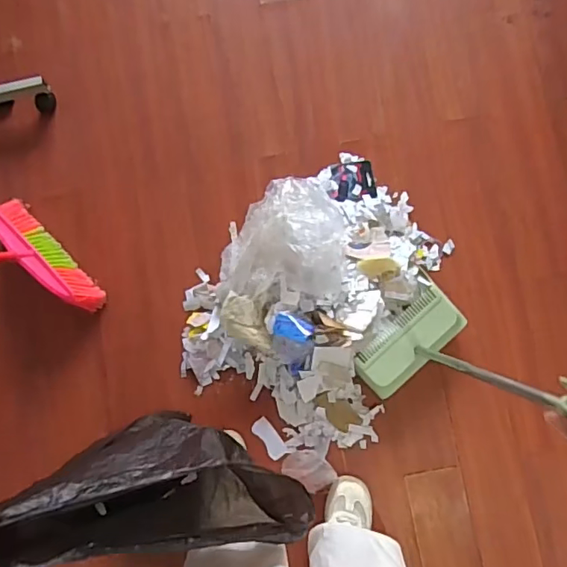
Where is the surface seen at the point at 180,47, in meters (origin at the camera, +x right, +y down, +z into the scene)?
(-0.250, -0.576, 1.306)

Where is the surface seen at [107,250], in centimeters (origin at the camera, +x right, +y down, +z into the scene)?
(-41.5, -7.8, 126.3)

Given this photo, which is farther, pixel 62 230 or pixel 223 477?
pixel 62 230

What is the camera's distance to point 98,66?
1.327m

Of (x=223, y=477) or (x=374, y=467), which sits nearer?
(x=223, y=477)

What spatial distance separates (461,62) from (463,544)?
1.088 m

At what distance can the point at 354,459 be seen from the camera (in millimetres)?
1185

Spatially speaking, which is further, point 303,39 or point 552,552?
point 303,39

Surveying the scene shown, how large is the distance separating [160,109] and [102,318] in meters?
0.523

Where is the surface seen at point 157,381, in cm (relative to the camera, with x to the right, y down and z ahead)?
(-28.7, 22.4, 122.2)

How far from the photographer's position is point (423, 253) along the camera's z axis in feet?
4.004

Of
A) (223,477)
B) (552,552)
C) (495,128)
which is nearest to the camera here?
(223,477)

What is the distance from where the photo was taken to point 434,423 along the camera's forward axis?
118.5 cm

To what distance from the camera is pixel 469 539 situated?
1.151m

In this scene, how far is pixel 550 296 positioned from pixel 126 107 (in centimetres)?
109.1

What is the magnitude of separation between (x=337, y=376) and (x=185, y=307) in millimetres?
381

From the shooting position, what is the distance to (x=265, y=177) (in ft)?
4.158

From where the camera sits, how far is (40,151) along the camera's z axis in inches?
50.80

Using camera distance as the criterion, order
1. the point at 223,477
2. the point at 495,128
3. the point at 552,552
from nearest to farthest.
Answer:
the point at 223,477
the point at 552,552
the point at 495,128

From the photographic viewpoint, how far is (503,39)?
1.244 meters

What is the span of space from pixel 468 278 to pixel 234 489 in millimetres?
687

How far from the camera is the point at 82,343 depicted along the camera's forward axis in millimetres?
1248

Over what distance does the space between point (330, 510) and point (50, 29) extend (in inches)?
52.31
